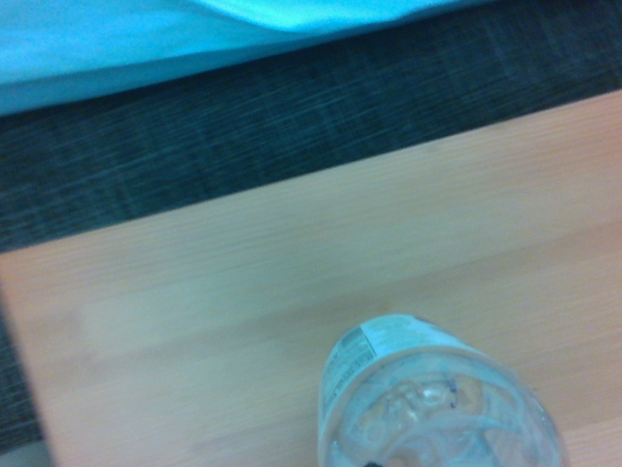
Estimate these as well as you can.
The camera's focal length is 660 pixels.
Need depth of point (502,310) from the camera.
345 mm.
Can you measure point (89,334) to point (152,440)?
61 mm.
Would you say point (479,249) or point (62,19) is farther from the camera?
Point (62,19).
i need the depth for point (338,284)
340 mm.
